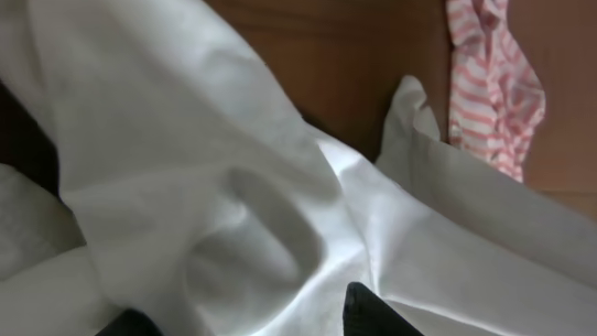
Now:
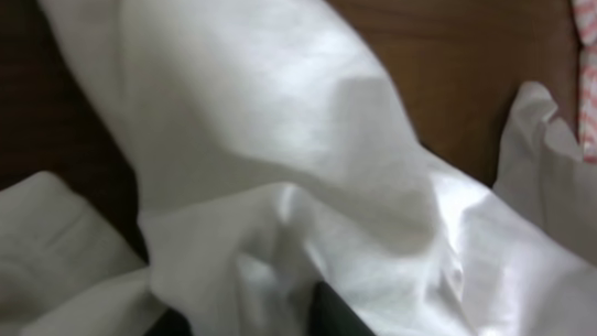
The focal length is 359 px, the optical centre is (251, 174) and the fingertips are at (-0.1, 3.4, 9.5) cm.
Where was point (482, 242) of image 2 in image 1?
[356, 196]
